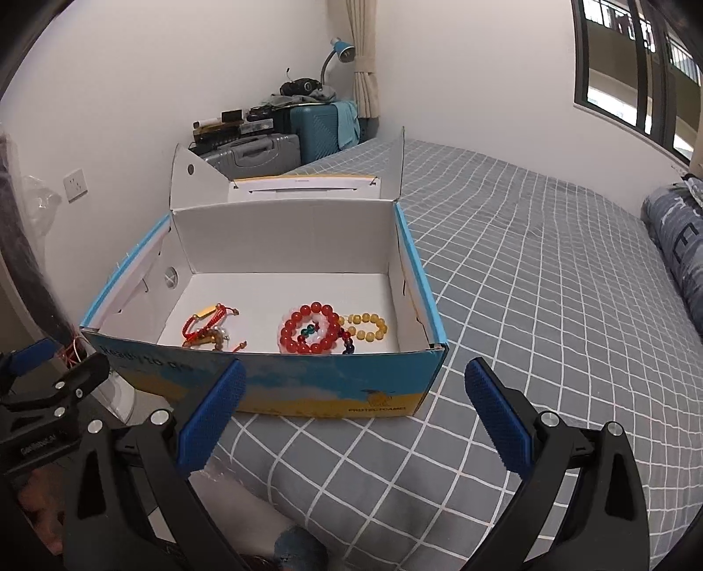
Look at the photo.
how far between the surface at [340, 239] and the surface at [380, 297]
A rough figure will do.
0.10 meters

Checking: how far is the surface at [533, 421] from the surface at [203, 431]? A rough figure will do.
0.10 meters

Give an estimate of the distance between the surface at [445, 80] and the surface at [210, 178]. A rough figure will do.
1.14 meters

Which is further off, the surface at [380, 297] or the surface at [533, 421]?
the surface at [380, 297]

Which object, the surface at [263, 442] or the surface at [210, 178], has more distance to the camera?
the surface at [210, 178]

